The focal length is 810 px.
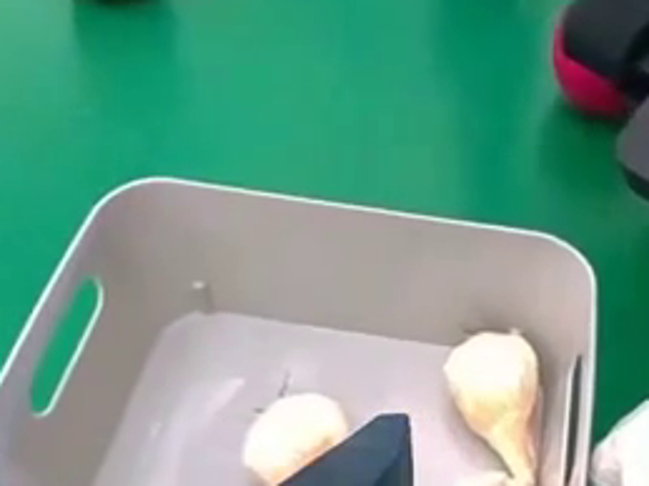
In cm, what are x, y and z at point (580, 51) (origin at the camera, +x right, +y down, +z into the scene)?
(11.6, -8.7, 36.4)

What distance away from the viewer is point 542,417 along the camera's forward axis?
33.1 centimetres

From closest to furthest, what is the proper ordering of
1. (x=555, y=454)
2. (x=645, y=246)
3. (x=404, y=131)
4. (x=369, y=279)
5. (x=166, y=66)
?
(x=555, y=454) → (x=369, y=279) → (x=645, y=246) → (x=404, y=131) → (x=166, y=66)

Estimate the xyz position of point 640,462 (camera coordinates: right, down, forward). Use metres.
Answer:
(0.119, 0.083, 0.288)

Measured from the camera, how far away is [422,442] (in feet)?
1.13

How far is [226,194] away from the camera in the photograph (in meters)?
0.34

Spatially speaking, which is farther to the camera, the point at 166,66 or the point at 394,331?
the point at 166,66

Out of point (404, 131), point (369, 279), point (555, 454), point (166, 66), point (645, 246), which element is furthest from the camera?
point (166, 66)

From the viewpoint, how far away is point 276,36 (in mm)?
542

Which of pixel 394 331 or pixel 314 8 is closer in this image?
pixel 394 331

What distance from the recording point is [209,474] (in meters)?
0.34

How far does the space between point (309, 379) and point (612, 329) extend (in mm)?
147

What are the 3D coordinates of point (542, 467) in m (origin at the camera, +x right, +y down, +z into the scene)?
(0.089, 0.092, 0.319)

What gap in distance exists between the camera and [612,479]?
29.4 centimetres

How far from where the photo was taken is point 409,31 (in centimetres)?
53.9

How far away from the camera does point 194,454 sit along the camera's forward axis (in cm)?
35.1

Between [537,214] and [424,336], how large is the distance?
0.345 feet

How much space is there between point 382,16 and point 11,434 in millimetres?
367

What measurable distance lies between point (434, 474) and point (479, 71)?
27.4 centimetres

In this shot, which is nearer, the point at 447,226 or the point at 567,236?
the point at 447,226

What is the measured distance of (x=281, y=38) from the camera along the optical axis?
0.54 m

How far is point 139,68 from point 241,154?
0.10 m

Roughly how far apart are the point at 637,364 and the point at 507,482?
0.331 ft
